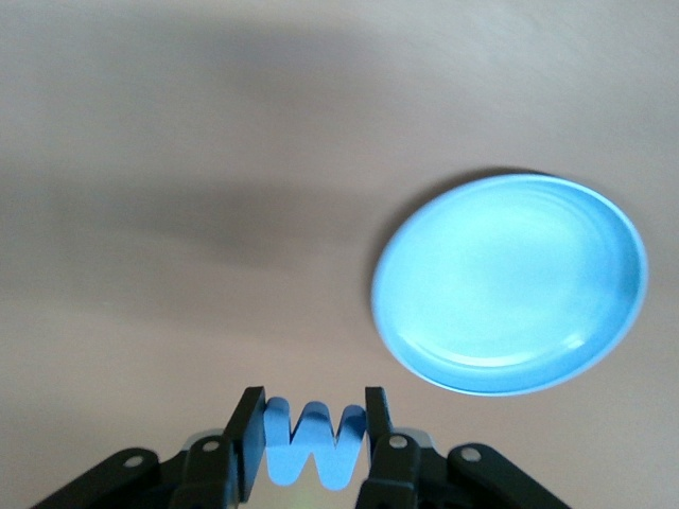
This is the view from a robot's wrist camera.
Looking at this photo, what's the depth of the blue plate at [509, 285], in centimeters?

32.3

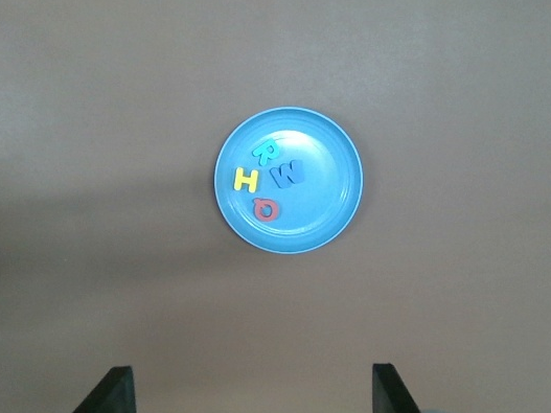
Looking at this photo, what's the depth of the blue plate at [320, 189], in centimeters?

55.8

